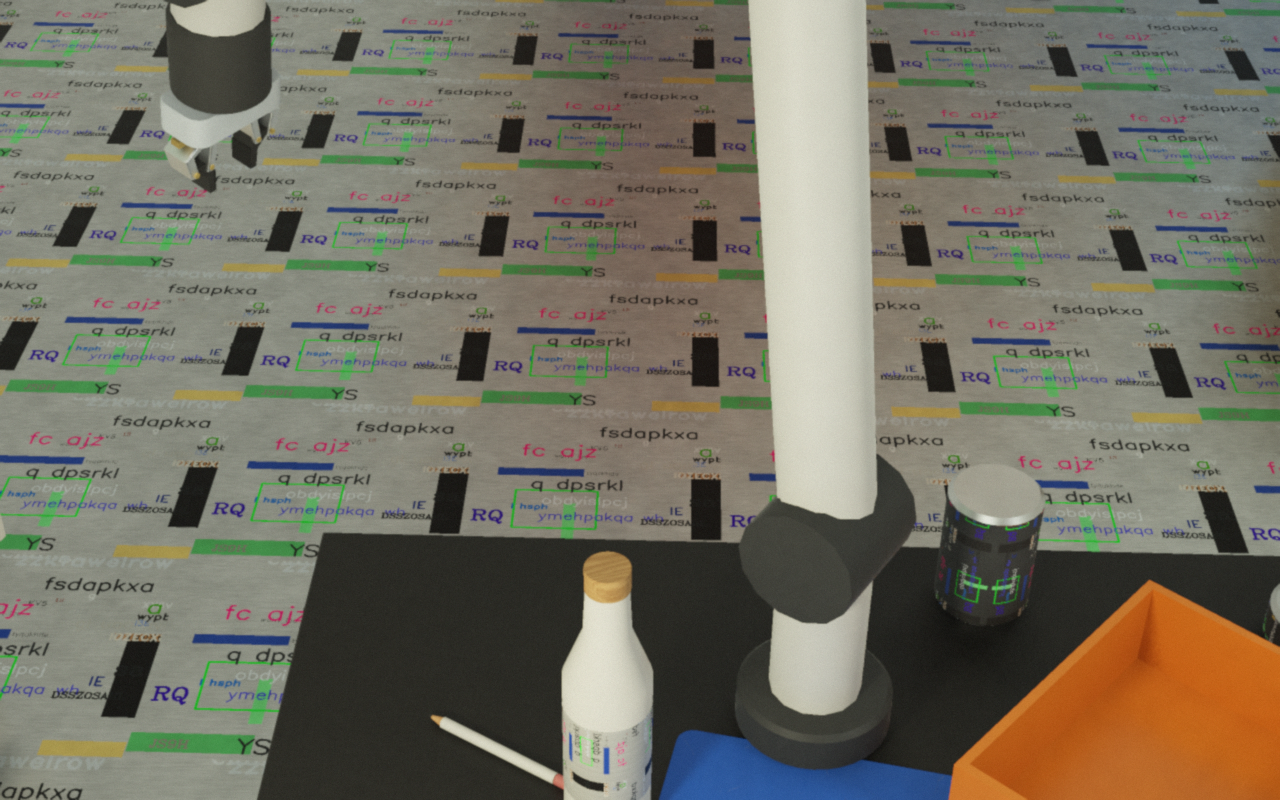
farthest of the can at x=988, y=544 and pixel x=962, y=328: pixel x=962, y=328
the pen at x=500, y=750 distance from lens: 4.5 ft
pixel x=511, y=554 depth from viewpoint: 5.1 ft
spatial distance the bottle at x=607, y=693 to pixel x=348, y=138: 7.6 ft
pixel x=348, y=138 depth value: 11.0 ft
the can at x=988, y=544–the pen at x=500, y=750 distance: 1.3 ft
